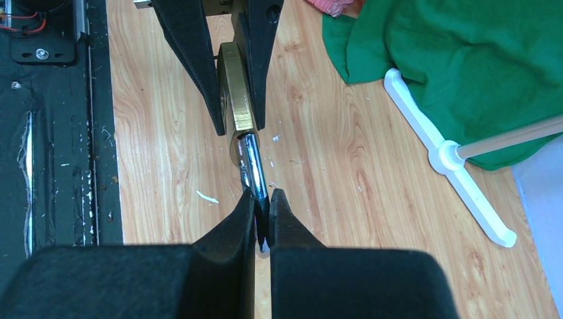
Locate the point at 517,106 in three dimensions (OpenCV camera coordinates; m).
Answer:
(0.376, -0.081, 0.445)

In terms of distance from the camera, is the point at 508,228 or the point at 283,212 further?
the point at 508,228

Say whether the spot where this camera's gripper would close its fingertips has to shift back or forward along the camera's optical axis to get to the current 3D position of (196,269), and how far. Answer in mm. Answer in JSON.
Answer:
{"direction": "back", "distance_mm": 110}

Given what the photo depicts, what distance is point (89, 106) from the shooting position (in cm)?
38.6

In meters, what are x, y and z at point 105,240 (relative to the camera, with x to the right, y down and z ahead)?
(-0.219, 0.104, 0.359)

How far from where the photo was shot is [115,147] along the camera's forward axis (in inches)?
15.10

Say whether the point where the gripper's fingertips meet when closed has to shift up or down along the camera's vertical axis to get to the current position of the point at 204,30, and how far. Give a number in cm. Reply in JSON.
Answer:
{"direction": "up", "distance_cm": 7.9}

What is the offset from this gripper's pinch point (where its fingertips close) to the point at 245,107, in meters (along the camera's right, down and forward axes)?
(-0.010, -0.044, -0.010)

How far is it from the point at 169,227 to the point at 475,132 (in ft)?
1.757

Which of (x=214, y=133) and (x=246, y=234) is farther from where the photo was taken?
(x=214, y=133)

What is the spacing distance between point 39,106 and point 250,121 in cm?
37.6

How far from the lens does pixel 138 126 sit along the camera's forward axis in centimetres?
39.5

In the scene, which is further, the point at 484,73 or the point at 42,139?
the point at 484,73

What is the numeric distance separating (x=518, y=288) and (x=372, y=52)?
49.7cm

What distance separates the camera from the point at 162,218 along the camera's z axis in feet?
1.238

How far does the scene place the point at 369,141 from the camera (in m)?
0.492

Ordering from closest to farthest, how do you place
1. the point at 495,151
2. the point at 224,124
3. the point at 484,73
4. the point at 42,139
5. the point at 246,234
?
1. the point at 246,234
2. the point at 224,124
3. the point at 42,139
4. the point at 484,73
5. the point at 495,151

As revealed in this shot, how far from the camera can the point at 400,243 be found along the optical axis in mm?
465

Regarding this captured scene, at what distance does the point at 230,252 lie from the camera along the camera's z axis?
0.068 meters

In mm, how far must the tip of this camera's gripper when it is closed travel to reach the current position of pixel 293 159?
299

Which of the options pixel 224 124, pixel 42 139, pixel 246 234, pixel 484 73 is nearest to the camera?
pixel 246 234

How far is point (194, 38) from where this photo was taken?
0.443 ft

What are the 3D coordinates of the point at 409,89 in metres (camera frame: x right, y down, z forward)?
(0.236, -0.123, 0.511)

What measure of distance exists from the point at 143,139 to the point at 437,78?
0.469m

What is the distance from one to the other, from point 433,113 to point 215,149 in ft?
1.269

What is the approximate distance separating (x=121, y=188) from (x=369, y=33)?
1.486ft

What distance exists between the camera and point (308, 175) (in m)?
0.448
